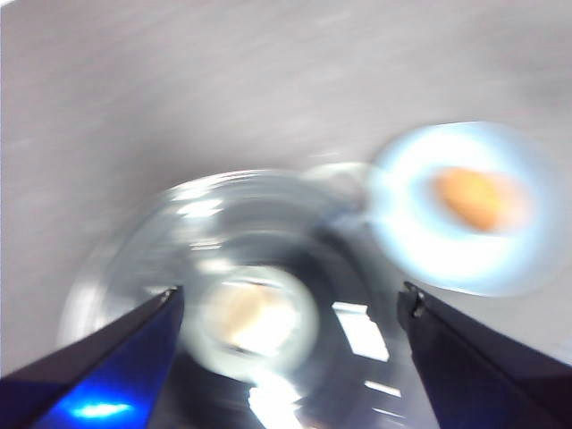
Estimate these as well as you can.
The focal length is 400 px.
- How much approach distance remains between the fingertips and the lid near <251, 269>, in inches?
= 4.8
- does the tool need to go right to center on the lid near <251, 269>
= Nope
